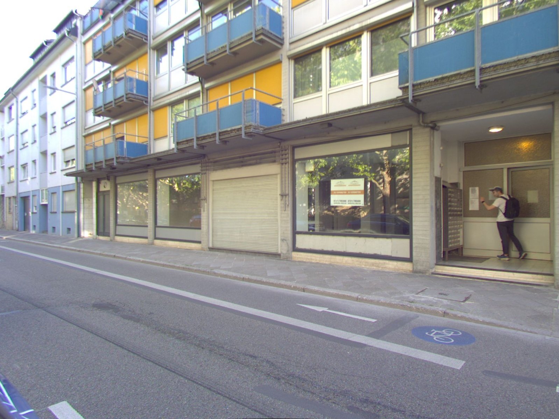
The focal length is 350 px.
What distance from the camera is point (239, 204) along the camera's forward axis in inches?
474

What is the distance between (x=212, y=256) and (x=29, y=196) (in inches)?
994

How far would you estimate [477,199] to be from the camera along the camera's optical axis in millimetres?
9402

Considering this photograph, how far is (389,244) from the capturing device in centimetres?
852

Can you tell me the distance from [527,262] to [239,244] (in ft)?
27.0

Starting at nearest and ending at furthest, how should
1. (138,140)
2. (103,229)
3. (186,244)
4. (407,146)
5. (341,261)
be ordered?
(407,146)
(341,261)
(186,244)
(138,140)
(103,229)

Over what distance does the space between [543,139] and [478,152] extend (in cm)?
140

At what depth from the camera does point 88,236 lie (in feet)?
69.0

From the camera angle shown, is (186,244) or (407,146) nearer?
(407,146)

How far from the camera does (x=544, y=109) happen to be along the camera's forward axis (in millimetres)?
6817

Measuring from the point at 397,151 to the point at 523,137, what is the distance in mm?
3100

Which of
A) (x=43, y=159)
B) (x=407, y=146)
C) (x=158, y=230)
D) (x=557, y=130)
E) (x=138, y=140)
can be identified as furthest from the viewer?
(x=43, y=159)

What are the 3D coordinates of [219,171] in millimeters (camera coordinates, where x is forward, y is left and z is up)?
(12711, 2203, 1349)

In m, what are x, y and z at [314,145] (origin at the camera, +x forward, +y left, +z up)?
(9.98, -0.99, 1.79)

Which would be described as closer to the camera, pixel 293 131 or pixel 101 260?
pixel 293 131

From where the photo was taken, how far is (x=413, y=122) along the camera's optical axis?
8.12m

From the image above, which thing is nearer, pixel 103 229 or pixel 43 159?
pixel 103 229

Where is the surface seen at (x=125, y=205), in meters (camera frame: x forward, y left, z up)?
(18.74, 8.32, 0.22)

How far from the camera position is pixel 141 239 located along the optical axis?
54.0 ft

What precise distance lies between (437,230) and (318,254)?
3191mm

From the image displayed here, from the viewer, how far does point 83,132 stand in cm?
2094

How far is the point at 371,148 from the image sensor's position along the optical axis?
883 centimetres

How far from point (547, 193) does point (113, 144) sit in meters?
18.5
